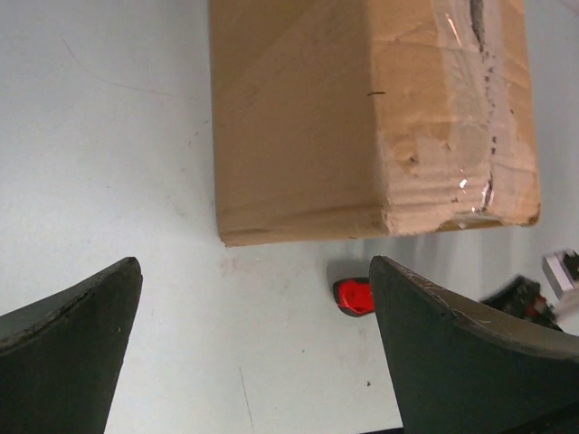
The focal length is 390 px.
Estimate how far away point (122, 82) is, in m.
0.319
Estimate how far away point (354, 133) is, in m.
0.184
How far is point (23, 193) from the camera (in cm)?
28.0
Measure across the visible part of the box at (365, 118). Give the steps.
Real size: about 23.3 cm
Edges: (213, 123), (532, 113)
Size in pixels = sqrt((532 - 213)^2 + (123 - 113)^2) = 319 px
